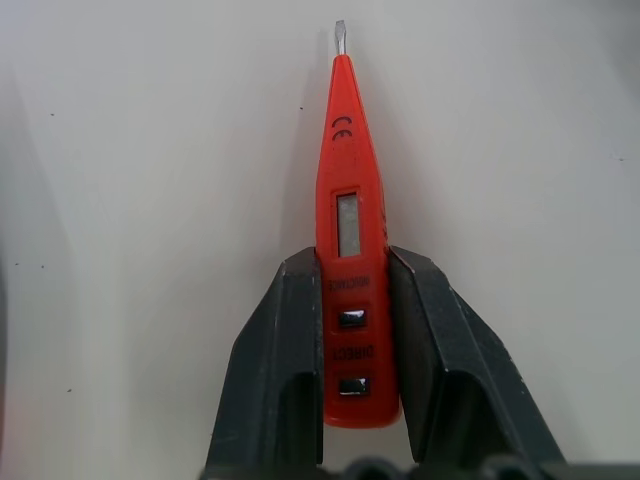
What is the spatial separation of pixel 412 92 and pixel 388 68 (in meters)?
0.01

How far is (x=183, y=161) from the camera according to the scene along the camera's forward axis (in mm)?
115

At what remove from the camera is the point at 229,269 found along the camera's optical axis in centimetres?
10.1

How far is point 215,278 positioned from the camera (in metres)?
0.10

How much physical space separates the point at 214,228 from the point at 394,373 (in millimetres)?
59

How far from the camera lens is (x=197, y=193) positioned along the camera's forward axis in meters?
0.11

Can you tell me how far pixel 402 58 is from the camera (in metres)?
0.13

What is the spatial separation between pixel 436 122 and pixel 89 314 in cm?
10.8

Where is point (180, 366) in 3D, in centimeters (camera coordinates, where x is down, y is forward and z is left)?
(3.0, 9.4, 3.4)

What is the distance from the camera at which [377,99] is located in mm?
119

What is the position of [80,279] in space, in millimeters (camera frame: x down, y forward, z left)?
(10, 103, 64)

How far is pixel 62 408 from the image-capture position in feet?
0.30

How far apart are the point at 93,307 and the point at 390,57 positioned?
0.372 feet

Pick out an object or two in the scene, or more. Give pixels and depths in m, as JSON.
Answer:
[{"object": "slim orange pen-like screwdriver", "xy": [347, 150], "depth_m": 0.101}]

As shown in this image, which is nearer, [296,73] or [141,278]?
[141,278]

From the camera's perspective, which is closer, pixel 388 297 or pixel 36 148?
pixel 388 297

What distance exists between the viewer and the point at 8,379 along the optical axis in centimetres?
9.4
